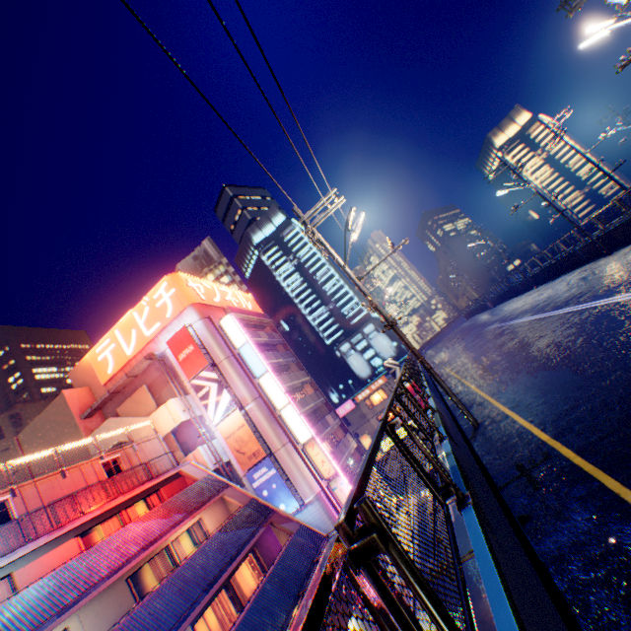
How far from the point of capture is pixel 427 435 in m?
5.98

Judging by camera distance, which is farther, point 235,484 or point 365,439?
point 365,439

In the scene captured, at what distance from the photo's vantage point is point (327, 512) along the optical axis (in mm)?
24516

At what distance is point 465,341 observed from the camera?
33.1m

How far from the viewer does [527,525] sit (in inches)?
187

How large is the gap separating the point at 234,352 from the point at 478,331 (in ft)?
81.9

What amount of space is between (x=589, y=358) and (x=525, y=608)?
8.45 metres

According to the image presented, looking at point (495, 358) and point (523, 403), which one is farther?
point (495, 358)

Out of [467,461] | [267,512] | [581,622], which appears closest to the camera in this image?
[581,622]

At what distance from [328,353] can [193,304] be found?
53.3 metres

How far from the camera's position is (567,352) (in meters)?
9.99

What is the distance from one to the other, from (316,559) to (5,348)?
6217 cm

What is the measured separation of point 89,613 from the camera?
13258mm

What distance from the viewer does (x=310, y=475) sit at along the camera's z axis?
2556cm

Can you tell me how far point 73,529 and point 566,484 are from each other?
71.2 ft

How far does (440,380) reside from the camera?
33.3 ft

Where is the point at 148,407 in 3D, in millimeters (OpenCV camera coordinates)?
(-14989, 8268, 28297)

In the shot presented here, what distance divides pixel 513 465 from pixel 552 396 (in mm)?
2682

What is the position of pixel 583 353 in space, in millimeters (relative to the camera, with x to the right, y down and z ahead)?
(7689, 1090, 9062)

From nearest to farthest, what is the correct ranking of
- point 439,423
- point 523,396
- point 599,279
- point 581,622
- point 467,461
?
point 581,622, point 467,461, point 439,423, point 523,396, point 599,279

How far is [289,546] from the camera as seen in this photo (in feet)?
61.2

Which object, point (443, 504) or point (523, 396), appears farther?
point (523, 396)

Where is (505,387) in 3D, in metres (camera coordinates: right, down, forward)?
(6.66, 2.54, 11.08)
